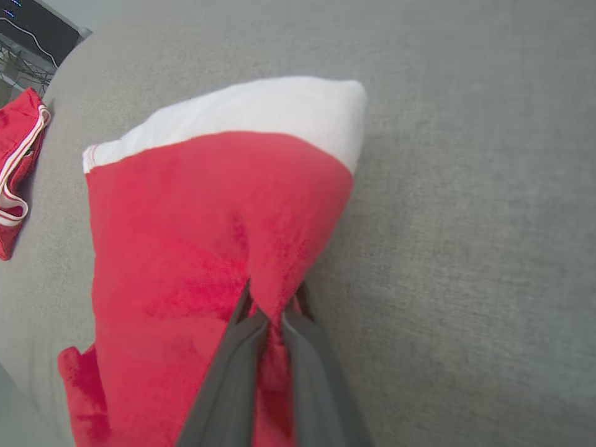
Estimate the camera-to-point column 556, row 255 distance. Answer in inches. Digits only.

4.0

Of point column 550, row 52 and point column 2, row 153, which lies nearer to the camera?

point column 550, row 52

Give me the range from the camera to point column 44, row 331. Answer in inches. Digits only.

10.2

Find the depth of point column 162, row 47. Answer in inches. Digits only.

10.7

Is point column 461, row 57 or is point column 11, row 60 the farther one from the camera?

point column 11, row 60

